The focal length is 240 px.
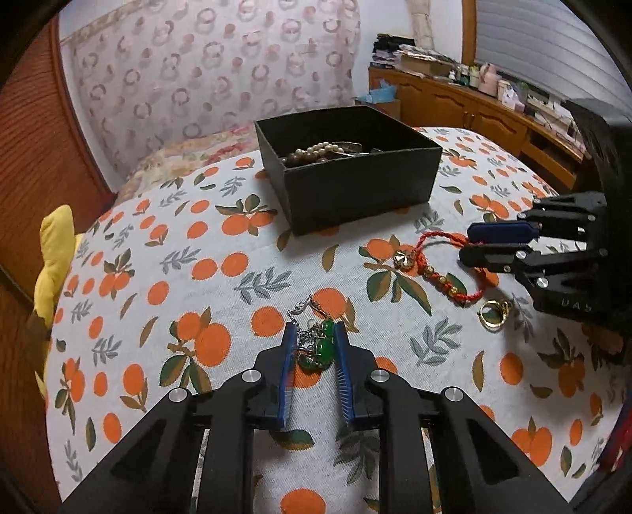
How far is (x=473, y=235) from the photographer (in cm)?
16.4

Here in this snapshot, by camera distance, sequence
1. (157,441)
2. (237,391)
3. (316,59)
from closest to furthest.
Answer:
(157,441) < (237,391) < (316,59)

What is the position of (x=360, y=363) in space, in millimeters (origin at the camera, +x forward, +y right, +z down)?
(89, 17, 37)

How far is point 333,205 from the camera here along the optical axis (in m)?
0.166

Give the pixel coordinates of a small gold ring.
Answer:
(492, 312)

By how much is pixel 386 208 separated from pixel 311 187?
72 millimetres

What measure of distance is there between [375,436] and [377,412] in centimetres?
4.7

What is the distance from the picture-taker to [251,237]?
0.183m

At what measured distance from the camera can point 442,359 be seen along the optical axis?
0.116 metres

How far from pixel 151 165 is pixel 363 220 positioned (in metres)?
1.182

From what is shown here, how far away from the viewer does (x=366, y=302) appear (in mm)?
143

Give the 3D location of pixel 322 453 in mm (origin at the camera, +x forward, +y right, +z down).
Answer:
(92, 3, 88)

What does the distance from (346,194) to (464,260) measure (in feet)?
0.319

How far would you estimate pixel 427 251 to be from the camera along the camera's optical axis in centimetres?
16.4

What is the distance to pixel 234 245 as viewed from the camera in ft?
0.586

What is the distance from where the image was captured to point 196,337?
133 millimetres

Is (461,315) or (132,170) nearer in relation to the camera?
(461,315)

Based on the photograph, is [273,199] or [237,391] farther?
[273,199]
